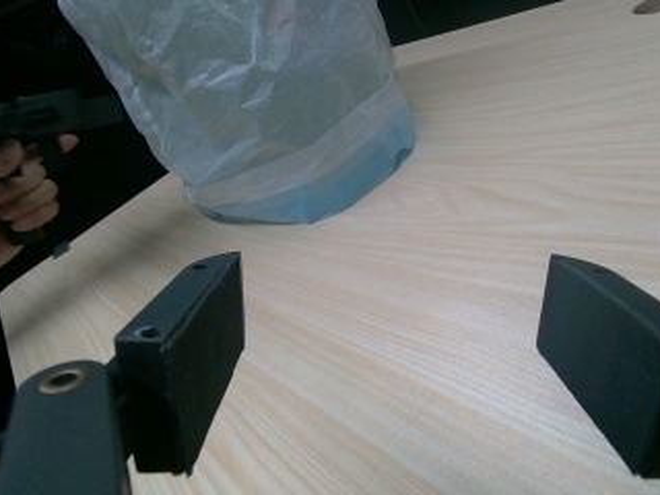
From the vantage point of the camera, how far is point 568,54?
34.5 centimetres

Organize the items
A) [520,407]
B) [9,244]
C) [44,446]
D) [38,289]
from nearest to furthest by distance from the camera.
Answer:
[44,446] → [520,407] → [9,244] → [38,289]

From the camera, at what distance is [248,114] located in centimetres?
29.6

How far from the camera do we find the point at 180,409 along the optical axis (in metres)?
0.070

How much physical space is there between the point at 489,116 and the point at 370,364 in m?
0.222

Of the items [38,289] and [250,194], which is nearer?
[250,194]

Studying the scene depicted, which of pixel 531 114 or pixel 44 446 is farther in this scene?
pixel 531 114

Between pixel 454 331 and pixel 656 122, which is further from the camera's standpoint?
pixel 656 122

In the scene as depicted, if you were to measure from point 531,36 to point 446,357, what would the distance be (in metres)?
0.387

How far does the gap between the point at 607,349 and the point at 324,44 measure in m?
0.267

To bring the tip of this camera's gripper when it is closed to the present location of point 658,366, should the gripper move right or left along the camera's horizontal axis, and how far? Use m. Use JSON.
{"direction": "right", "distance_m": 0.035}

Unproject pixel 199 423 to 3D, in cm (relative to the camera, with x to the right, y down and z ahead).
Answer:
(-2.2, 3.0, 7.7)

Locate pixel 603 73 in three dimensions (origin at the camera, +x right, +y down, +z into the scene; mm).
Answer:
(184, -118, 293)

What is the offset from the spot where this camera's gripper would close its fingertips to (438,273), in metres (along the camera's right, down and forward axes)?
(0.038, 0.006, 0.097)

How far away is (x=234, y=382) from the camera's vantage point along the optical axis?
216 mm

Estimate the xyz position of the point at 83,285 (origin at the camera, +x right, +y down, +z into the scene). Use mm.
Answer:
(-238, 37, 443)

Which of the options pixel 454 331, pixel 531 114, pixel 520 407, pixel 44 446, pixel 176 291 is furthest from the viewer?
pixel 531 114

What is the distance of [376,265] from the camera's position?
0.238 meters

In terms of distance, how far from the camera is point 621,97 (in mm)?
256

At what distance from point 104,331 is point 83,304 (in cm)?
8.4

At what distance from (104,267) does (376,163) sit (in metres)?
0.309

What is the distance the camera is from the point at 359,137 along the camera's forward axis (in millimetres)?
314

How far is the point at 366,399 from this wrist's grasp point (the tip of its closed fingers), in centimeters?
7.8

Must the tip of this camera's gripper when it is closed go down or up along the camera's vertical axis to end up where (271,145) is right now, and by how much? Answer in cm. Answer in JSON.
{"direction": "up", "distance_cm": 7.6}

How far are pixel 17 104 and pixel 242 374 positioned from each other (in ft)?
0.877

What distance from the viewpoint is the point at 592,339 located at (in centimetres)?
8.1

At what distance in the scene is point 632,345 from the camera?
70 millimetres
